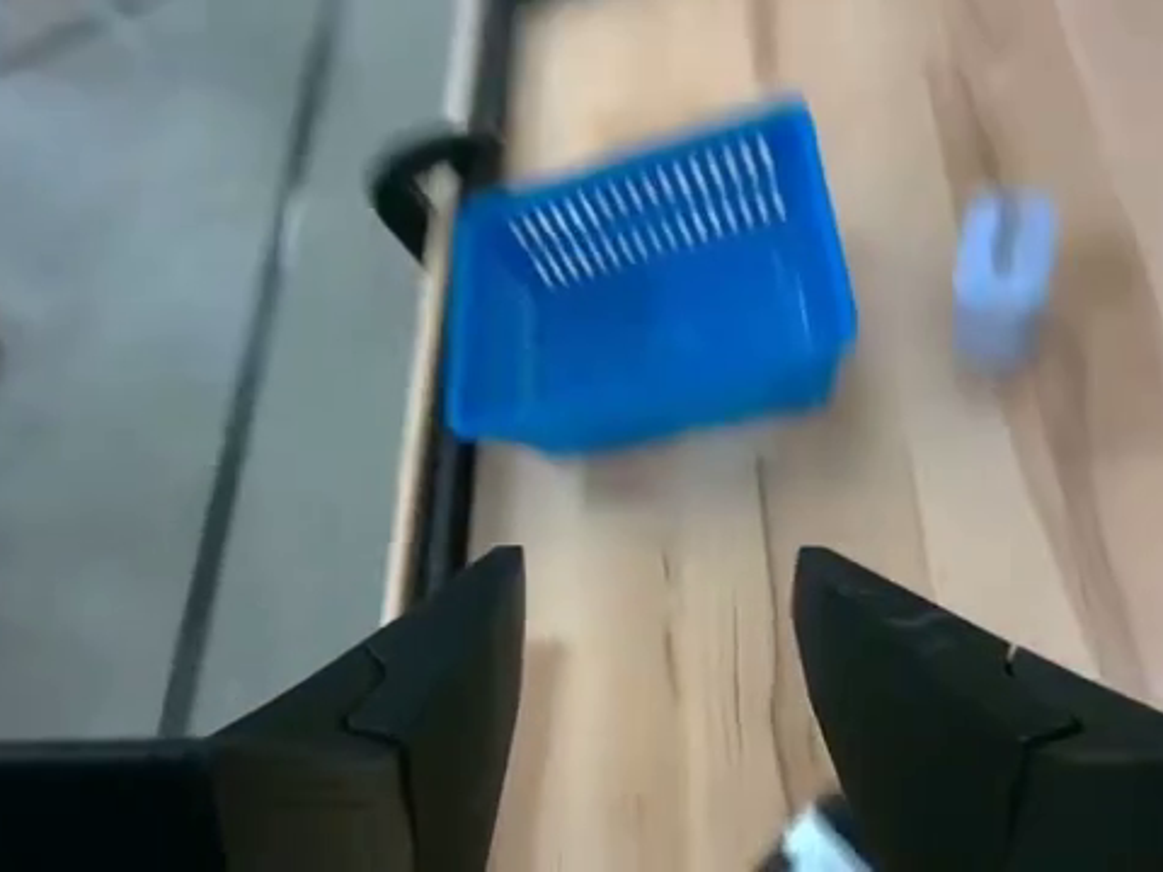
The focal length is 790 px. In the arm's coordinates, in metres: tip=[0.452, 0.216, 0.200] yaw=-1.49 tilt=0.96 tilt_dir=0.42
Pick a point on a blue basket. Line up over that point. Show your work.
Blue basket: at (643, 277)
Going straight down, the gripper lands at: (868, 763)
Offset right in the image ≈ -0.059 m
Offset up in the image ≈ 0.209 m
Image right, in the arm's axes = (cos(yaw), sin(yaw)) = (cos(-1.49), sin(-1.49)) = (0.081, -0.997)
Image up, in the arm's axes = (-sin(yaw), cos(yaw)) = (0.997, 0.081)
Move = offset right × image right + offset up × image up = -0.059 × (0.081, -0.997) + 0.209 × (0.997, 0.081) = (0.204, 0.076) m
New position = tip + move = (0.452, 0.216) + (0.204, 0.076) = (0.656, 0.292) m
Length of the move = √(0.204² + 0.076²) = 0.218 m
Lined up before moving (within 0.02 m)? 0.218 ≥ 0.02, so no
